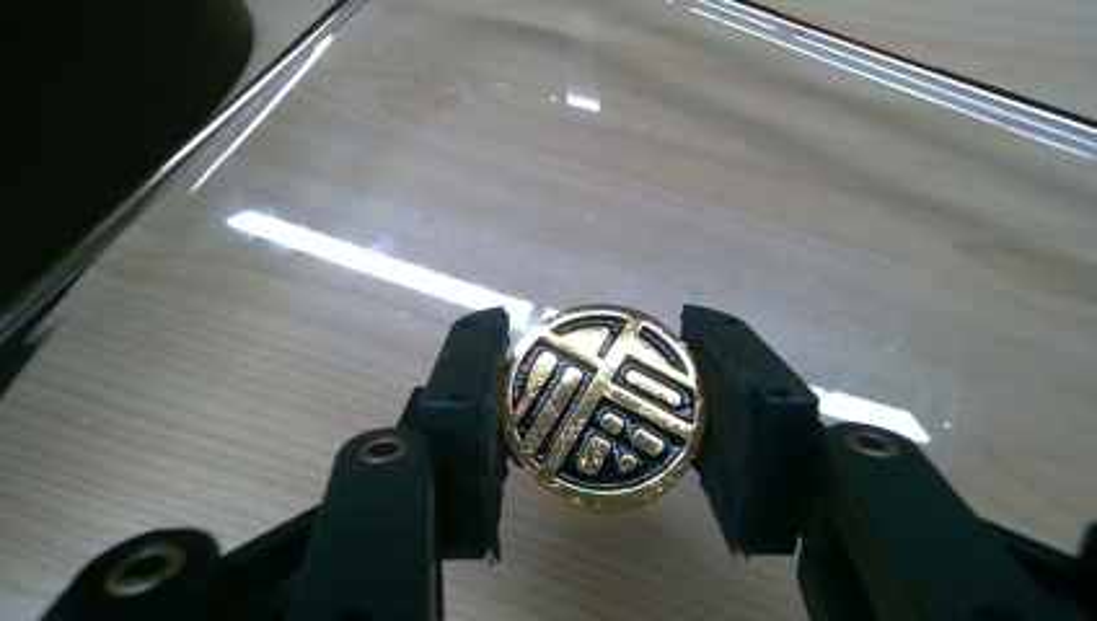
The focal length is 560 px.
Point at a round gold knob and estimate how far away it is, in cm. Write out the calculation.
Pixel: (604, 407)
Endpoints: (604, 306), (604, 508)
Span in pixels = 508 - 306 = 202 px
Physical span ≈ 2.9 cm
Depth = focal length * physical span / span in pixels = 560 * 2.9 / 202 = 8.0 cm
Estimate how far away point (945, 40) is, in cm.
18.5
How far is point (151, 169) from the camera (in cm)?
16.8
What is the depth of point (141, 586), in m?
0.051
